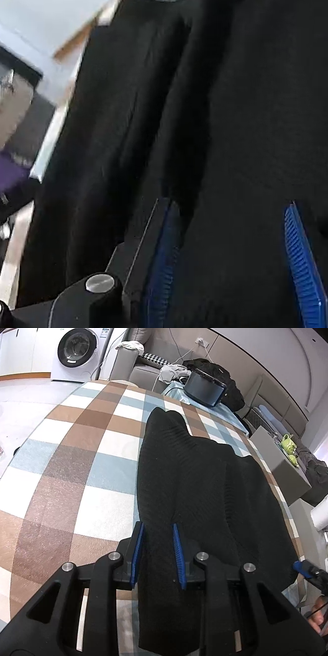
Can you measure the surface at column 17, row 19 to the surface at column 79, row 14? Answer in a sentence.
The estimated distance from the surface at column 79, row 14 to the surface at column 17, row 19 is 69 centimetres.
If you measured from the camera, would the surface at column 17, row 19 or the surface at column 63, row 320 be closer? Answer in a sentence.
Looking at the surface at column 17, row 19 and the surface at column 63, row 320, what sits nearer the lens is the surface at column 63, row 320.
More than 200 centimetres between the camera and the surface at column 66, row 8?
yes
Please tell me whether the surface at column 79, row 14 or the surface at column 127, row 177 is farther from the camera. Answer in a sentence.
Of the surface at column 79, row 14 and the surface at column 127, row 177, the one with the larger depth is the surface at column 79, row 14.
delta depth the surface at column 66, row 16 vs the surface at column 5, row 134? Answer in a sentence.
The surface at column 66, row 16 is farther from the camera than the surface at column 5, row 134 by 116 centimetres.
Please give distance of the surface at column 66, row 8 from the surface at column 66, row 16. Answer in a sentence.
The 3D distance between the surface at column 66, row 8 and the surface at column 66, row 16 comes to 9 centimetres.
